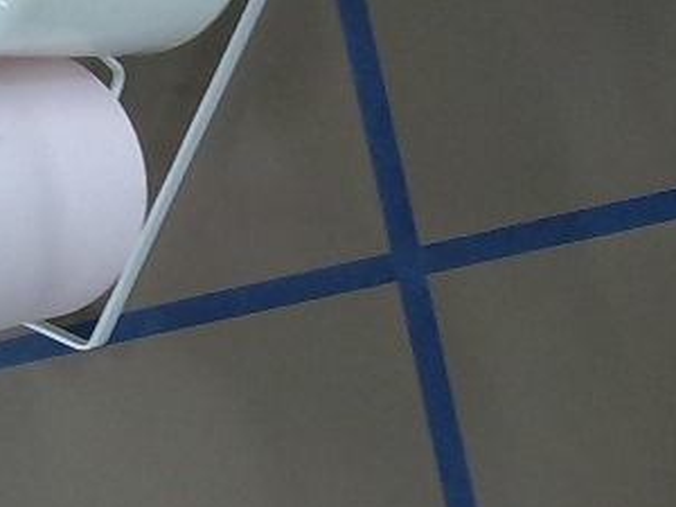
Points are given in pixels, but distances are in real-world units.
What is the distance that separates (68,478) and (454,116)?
0.178m

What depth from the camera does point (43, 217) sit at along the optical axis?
0.225m

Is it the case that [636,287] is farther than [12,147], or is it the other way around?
[636,287]

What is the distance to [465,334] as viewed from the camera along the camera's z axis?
1.147 ft

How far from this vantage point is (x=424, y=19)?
1.149 feet

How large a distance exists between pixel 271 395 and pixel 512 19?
0.148 m

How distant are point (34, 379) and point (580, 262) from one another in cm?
18.6

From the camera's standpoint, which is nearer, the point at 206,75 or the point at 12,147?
the point at 12,147

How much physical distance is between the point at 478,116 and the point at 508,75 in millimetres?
16

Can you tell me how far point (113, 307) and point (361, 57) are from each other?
11.8cm

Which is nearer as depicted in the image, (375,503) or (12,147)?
(12,147)

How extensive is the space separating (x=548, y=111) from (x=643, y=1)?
0.154ft

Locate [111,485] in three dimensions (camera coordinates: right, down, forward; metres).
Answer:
(-0.077, 0.079, 0.350)

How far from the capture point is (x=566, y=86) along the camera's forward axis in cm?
35.0

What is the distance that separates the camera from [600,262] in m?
0.349

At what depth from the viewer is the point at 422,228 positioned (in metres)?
0.350

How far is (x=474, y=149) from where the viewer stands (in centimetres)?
35.0

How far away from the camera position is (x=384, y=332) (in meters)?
0.350

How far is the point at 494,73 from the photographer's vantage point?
0.350m

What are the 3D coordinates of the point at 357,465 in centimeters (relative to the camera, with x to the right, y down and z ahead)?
(0.6, 7.0, 35.0)

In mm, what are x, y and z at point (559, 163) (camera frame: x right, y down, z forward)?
(73, -30, 350)
